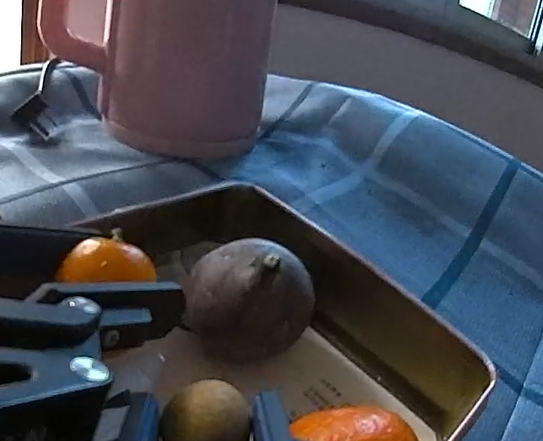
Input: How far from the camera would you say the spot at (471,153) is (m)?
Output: About 0.367 meters.
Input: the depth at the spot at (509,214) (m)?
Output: Its depth is about 0.327 meters.
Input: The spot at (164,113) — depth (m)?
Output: Approximately 0.334 meters.
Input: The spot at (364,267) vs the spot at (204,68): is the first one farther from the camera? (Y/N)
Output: N
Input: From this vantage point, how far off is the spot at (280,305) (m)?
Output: Close to 0.166 meters.
